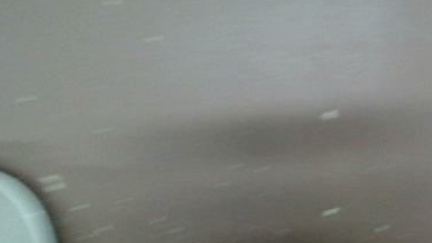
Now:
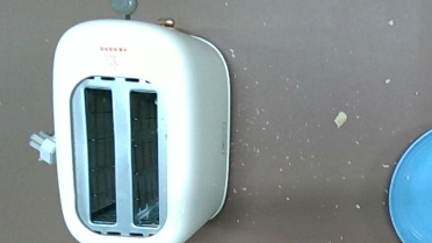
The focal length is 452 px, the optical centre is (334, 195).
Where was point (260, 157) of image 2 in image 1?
out of view
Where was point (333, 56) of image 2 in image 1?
[234, 176]
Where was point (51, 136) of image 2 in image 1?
out of view
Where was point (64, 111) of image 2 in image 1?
out of view
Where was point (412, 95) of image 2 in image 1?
[375, 230]
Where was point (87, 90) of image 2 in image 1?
out of view
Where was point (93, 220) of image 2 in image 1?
out of view
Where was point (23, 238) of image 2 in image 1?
out of view
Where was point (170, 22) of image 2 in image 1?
out of view
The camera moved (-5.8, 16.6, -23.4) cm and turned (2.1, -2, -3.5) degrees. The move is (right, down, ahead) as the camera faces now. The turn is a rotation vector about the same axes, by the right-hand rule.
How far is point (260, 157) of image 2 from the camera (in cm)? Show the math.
Match in image 1: out of view, so can't triangulate
Depth by eye: about 58.1 cm
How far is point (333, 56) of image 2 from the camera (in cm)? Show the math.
Match in image 1: (234, 176)
Lens distortion: small
Without the rotation = (234, 176) rotated by (-2.1, 2, 3.5) degrees = (251, 187)
Disparity in y = 187 - 56 = 131 px
Pixels from centre = 187 - 195 = -8 px
Depth = (focal length * move down - pixels from centre * move ahead) / disparity = (452 * 16.6 - (-8) * (-23.4)) / 131 = (7503.2 - 187.2) / 131 = 7316 / 131 = 55.8 cm
